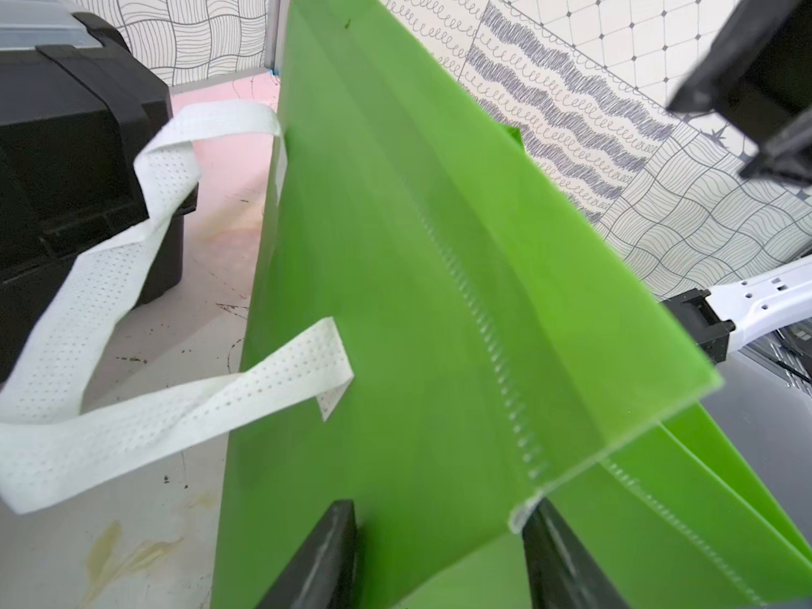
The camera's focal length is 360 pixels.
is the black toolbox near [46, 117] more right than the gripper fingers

No

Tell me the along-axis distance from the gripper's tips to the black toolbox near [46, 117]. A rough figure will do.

About 14 centimetres

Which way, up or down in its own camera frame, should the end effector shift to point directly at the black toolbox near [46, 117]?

Up

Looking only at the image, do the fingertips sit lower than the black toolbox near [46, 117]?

Yes

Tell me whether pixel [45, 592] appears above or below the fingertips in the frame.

Below

